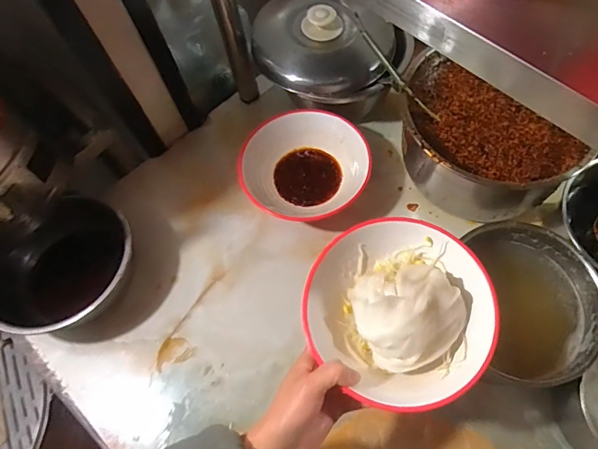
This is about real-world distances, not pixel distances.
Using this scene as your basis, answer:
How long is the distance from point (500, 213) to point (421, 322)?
0.299m

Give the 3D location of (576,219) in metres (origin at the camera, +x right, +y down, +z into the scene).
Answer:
(0.412, -0.008, 0.598)

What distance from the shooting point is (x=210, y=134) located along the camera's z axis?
83.4cm

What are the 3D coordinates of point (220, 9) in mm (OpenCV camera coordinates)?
(-116, -330, 680)

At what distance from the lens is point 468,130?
634 mm

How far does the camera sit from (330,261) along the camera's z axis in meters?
0.482

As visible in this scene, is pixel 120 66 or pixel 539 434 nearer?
pixel 539 434

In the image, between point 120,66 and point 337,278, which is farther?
point 120,66

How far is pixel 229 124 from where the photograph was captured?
83.6 cm

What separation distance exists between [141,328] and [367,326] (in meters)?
0.380

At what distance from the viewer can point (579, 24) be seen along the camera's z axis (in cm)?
39.5

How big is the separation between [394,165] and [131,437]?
0.561 meters

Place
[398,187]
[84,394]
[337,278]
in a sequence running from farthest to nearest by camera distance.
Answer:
[398,187] → [84,394] → [337,278]

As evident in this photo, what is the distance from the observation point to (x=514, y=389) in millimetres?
554

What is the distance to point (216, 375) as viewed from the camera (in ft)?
2.072

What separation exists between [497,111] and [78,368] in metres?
0.724

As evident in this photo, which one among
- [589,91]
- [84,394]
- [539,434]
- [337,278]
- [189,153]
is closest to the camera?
[589,91]

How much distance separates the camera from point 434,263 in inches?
19.43

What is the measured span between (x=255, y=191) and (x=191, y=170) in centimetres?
17.0

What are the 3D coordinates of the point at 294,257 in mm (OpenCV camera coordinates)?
(-4, 52, 695)

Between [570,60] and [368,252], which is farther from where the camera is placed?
[368,252]

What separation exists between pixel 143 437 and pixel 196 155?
17.77 inches

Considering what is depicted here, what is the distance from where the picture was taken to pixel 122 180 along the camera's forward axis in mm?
797
